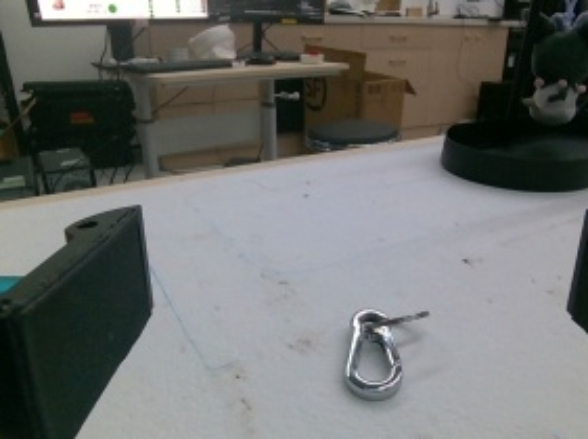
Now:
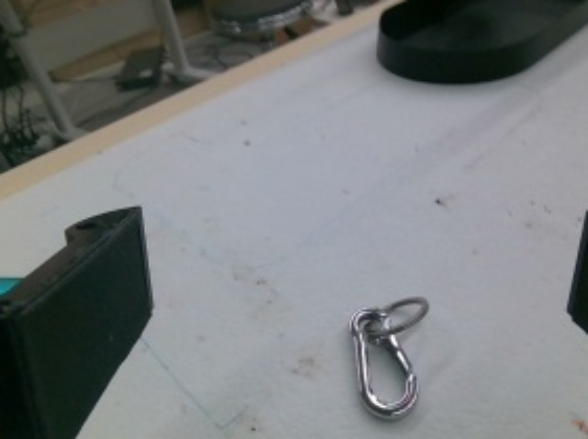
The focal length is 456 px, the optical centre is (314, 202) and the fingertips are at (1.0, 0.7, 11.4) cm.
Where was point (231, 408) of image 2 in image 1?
[223, 358]
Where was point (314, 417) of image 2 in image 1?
[296, 380]
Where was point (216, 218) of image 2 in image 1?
[261, 236]
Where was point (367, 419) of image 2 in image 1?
[345, 393]
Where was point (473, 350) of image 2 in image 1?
[467, 368]
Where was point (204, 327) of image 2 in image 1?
[222, 301]
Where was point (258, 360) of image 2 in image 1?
[260, 332]
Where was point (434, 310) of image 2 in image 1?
[436, 332]
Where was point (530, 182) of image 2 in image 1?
[561, 264]
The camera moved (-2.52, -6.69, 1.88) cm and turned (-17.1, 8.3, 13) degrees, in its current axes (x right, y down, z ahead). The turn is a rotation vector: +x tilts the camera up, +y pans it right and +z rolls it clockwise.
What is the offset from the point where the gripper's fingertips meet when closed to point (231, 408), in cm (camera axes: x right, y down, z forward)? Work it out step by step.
Match in image 1: (223, 358)
Lens distortion: small
Corrected for the turn = (223, 358) rotated by (17.1, -8.3, -13) degrees = (182, 243)
Disparity in y = 243 - 408 = -165 px
Pixels from centre = 243 - 202 = 41 px
Depth = (focal length * move down - pixels from centre * move ahead) / disparity = (456 * (-6.69) - 41 * 1.88) / (-165) = (-3050.64 - 77.08) / (-165) = -3127.72 / (-165) = 19.0 cm
Right of the camera = (x - centre x) * depth / focal length = (231 - 314) * 19.0 / 456 = -3.5 cm
Down from the camera = (y - centre y) * depth / focal length = (408 - 202) * 19.0 / 456 = 8.6 cm
From the fingertips = (right, down, depth) - fingertips = (-3.5, 8.6, 19.0) - (1.0, 0.7, 11.4) = (-4.5, 7.9, 7.6) cm
Between the fingers? no
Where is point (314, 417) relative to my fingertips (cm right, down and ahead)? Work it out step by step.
Match in image 1: (296, 380)
Lens distortion: small
Corrected for the turn = (296, 380) rotated by (17.1, -8.3, -13) degrees = (256, 244)
Disparity in y = 244 - 417 = -173 px
Pixels from centre = 244 - 202 = 42 px
Depth = (focal length * move down - pixels from centre * move ahead) / disparity = (456 * (-6.69) - 42 * 1.88) / (-173) = (-3050.64 - 78.96) / (-173) = -3129.6 / (-173) = 18.1 cm
Right of the camera = (x - centre x) * depth / focal length = (314 - 314) * 18.1 / 456 = 0.0 cm
Down from the camera = (y - centre y) * depth / focal length = (417 - 202) * 18.1 / 456 = 8.5 cm
From the fingertips = (right, down, depth) - fingertips = (0.0, 8.5, 18.1) - (1.0, 0.7, 11.4) = (-1.0, 7.8, 6.7) cm
Between the fingers? no
